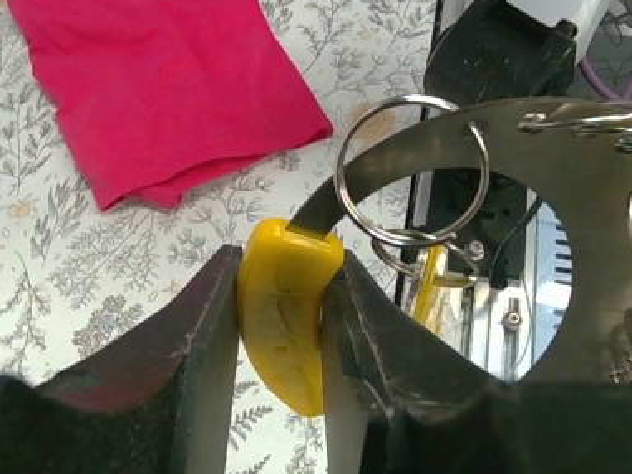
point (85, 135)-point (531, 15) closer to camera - point (531, 15)
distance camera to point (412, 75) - 550 millimetres
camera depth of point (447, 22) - 574 millimetres
